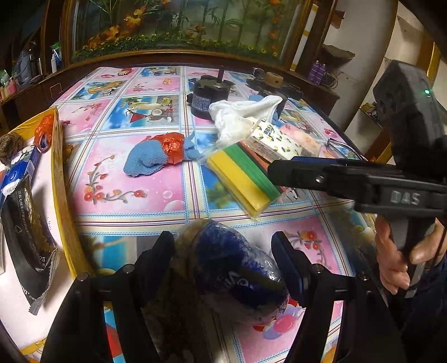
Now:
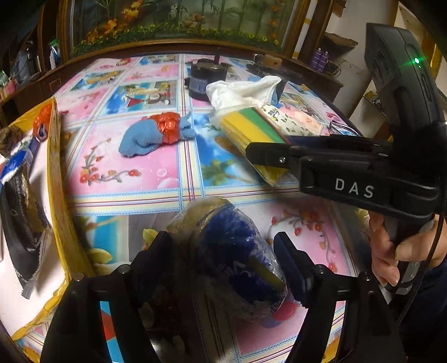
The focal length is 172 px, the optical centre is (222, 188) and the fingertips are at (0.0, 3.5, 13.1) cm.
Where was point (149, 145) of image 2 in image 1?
[153, 166]
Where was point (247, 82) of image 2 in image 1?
[250, 102]
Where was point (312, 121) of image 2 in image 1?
[311, 140]
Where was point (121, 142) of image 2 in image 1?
[126, 162]
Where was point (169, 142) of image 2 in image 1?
[173, 162]
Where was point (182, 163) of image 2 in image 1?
[186, 185]
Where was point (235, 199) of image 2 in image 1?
[238, 222]
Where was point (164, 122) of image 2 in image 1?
[168, 142]
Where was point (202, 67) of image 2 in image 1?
[206, 85]
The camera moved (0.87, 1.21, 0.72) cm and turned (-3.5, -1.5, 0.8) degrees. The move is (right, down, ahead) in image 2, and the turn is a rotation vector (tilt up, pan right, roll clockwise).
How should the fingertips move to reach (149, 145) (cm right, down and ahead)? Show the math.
Same point in image 1: (153, 166)
Lens distortion: too large to triangulate
Estimated depth ≈ 16.6 cm
Right of the camera ≈ -7.8 cm
Down from the camera ≈ -4.5 cm
Offset = (right, down, depth) − fingertips = (-7.8, -4.5, 16.6) − (0.0, 3.5, 13.1) = (-7.8, -8.0, 3.5) cm
Is that point where the fingertips would close? no
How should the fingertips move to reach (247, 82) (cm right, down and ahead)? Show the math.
Same point in image 1: (250, 102)
Lens distortion: too large to triangulate
Estimated depth ≈ 21.9 cm
Right of the camera ≈ 3.7 cm
Down from the camera ≈ -15.7 cm
Offset = (right, down, depth) − fingertips = (3.7, -15.7, 21.9) − (0.0, 3.5, 13.1) = (3.7, -19.2, 8.8) cm
Is that point where the fingertips would close? no
